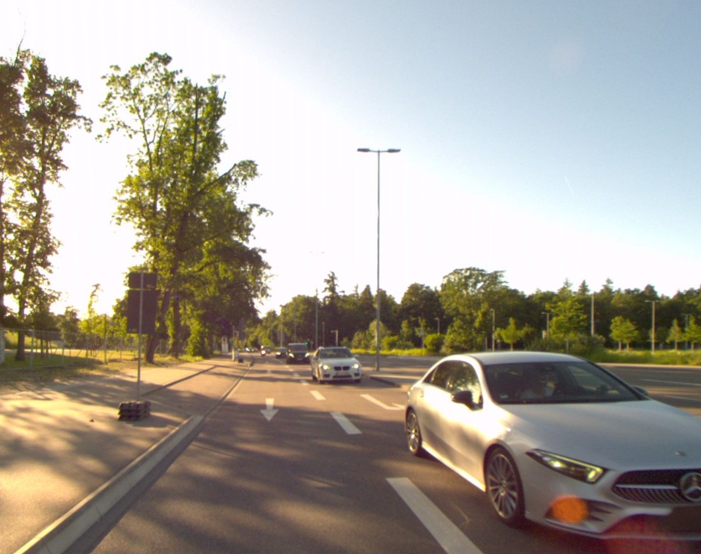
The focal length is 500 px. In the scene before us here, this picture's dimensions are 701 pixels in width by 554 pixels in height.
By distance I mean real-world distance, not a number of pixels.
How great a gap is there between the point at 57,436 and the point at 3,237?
23137mm

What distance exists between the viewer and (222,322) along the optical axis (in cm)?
7238

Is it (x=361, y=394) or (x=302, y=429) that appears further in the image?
(x=361, y=394)

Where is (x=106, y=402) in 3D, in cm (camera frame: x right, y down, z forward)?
(-674, 341, 1270)

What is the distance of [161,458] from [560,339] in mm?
46168

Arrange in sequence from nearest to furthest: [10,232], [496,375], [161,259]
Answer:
[496,375]
[10,232]
[161,259]

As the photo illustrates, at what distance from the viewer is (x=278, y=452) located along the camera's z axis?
7677mm

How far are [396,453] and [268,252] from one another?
41.5m

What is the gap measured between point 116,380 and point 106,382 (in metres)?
1.22

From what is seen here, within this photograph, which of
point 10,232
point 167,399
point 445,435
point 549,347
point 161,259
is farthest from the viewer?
point 549,347

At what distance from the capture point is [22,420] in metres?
9.14

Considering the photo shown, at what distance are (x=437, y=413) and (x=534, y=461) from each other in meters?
1.66

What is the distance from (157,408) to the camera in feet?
40.3

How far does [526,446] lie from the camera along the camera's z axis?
4.45 metres

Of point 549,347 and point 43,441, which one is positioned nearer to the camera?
point 43,441

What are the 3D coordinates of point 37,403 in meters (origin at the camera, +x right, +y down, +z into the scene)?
(-8.11, 3.21, 11.67)

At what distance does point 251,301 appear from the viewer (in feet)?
245

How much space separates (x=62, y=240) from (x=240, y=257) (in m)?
16.9

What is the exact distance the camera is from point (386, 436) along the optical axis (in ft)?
29.6

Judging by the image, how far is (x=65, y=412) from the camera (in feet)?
34.4

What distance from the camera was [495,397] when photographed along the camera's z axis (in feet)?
22.2

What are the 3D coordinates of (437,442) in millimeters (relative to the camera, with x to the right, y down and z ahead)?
(979, 1895, 5713)

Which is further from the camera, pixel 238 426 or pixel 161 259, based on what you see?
pixel 161 259
